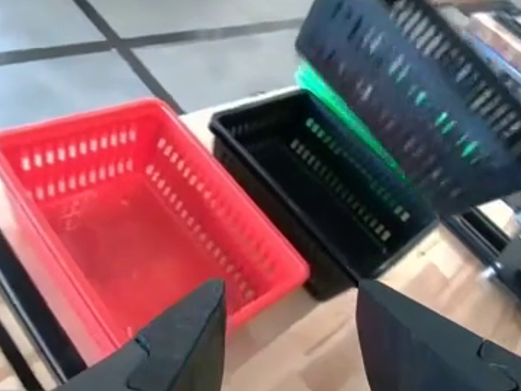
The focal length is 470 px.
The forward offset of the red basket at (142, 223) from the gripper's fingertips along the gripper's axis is 8 inches.
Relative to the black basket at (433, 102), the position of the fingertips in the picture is lower.
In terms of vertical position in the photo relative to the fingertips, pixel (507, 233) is further up.
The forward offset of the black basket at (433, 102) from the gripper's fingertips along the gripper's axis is 7 inches.
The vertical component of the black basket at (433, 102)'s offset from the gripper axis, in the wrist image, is 1 inch up.
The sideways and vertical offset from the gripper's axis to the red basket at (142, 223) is 3 inches left and 2 inches down.
